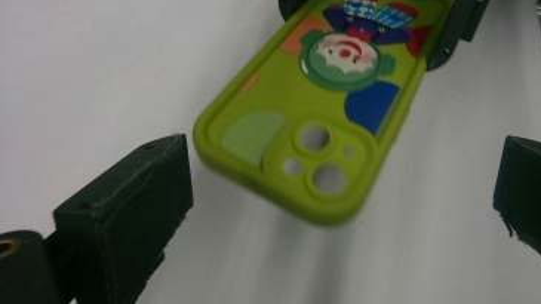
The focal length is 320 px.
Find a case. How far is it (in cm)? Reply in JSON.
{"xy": [326, 97], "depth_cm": 14.2}
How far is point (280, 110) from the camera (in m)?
0.138
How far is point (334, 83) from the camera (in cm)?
14.7
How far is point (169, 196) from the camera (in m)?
0.078
